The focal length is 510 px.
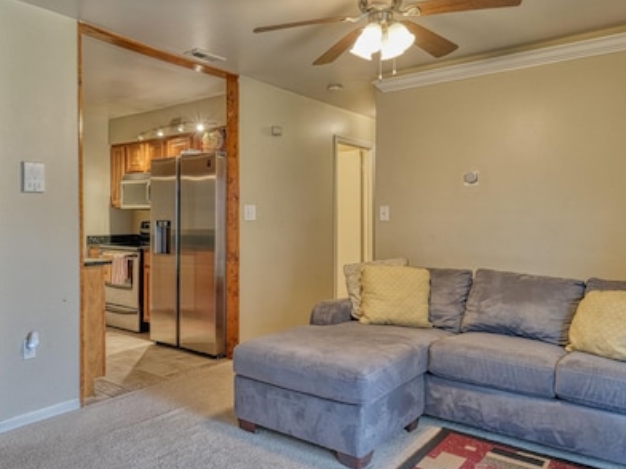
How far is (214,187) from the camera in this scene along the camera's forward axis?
168 inches

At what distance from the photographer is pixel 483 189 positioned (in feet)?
12.8

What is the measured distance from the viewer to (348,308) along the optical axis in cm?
354

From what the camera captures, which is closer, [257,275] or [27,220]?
[27,220]

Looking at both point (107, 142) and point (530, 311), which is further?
point (107, 142)

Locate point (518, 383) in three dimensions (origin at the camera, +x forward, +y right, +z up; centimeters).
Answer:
(271, 105, -77)

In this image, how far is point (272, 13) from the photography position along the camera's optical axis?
9.71ft

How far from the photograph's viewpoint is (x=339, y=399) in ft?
7.97

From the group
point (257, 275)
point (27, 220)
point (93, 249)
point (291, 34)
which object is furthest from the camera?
point (93, 249)

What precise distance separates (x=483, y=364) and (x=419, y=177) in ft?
5.84

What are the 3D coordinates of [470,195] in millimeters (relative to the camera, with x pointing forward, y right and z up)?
(3945, 1176, 296)

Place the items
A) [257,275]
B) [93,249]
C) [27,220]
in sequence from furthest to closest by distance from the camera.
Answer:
1. [93,249]
2. [257,275]
3. [27,220]

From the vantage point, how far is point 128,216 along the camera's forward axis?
6220 mm

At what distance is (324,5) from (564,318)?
225cm

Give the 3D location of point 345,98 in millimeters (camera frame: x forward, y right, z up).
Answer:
(5055, 312, 1343)

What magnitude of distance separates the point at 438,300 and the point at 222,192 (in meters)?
1.96

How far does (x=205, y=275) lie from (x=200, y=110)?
1921mm

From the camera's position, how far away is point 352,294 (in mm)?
3618

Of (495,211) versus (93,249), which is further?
(93,249)

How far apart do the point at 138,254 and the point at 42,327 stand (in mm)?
2313

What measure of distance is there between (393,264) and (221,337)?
5.18ft

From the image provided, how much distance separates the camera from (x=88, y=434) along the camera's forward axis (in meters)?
2.69

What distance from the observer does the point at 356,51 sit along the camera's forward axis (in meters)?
2.61
